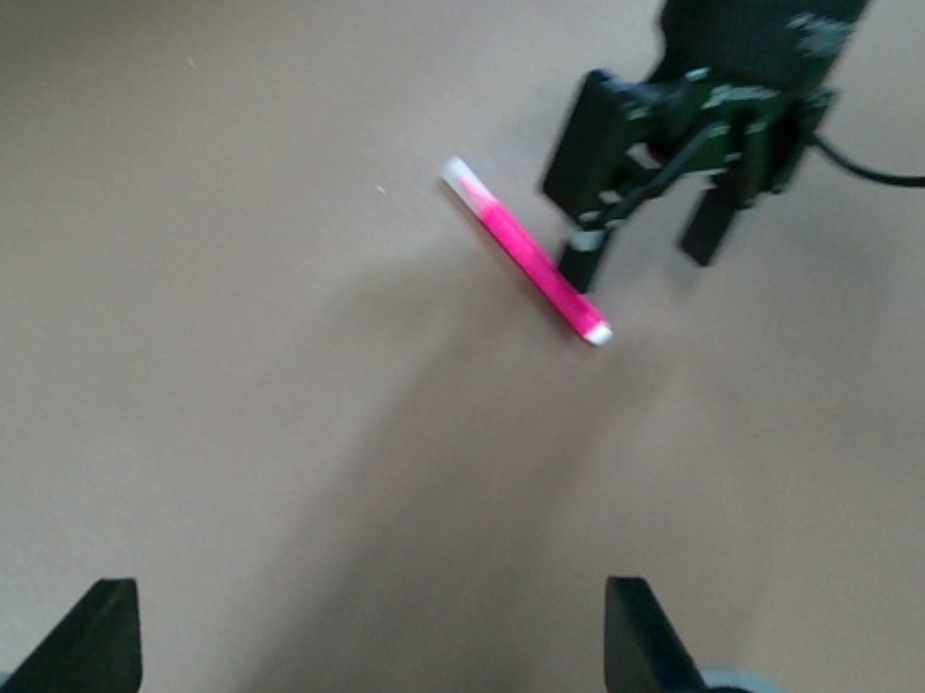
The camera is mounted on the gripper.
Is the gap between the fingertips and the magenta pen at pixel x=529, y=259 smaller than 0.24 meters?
No
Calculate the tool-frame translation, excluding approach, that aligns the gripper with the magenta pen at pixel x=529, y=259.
Right by 0.070 meters / up by 0.059 meters
